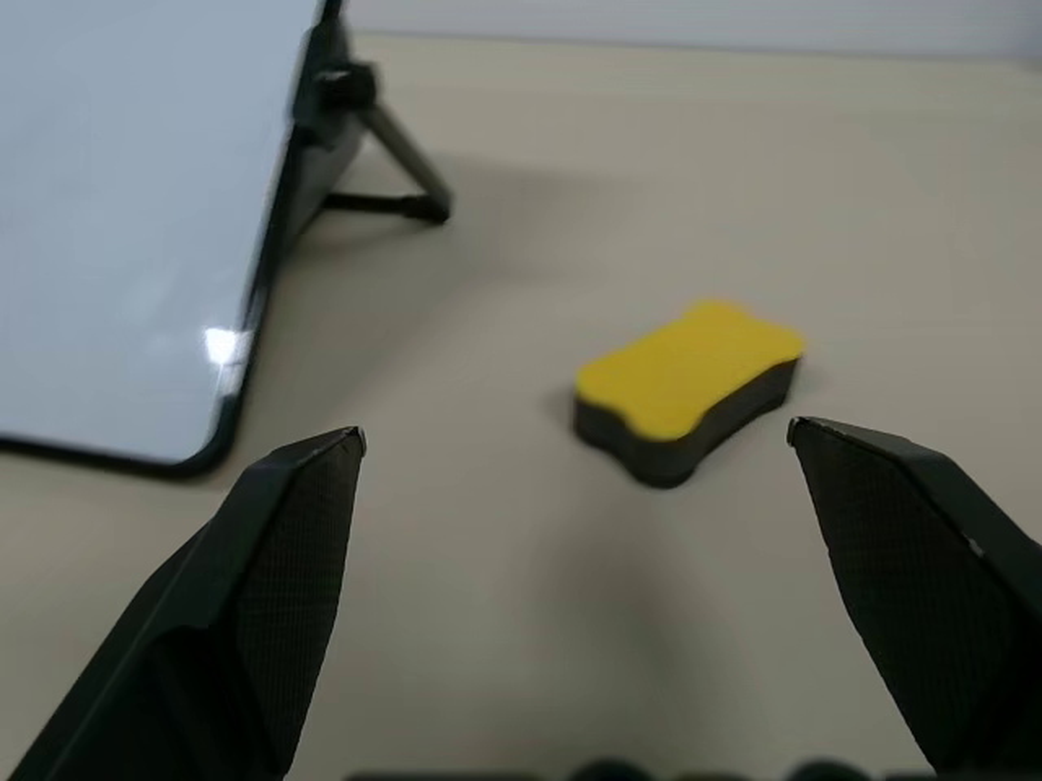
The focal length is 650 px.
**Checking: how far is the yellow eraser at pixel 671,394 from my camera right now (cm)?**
about 17.1 centimetres

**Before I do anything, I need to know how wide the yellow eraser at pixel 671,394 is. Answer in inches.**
about 1.4 inches

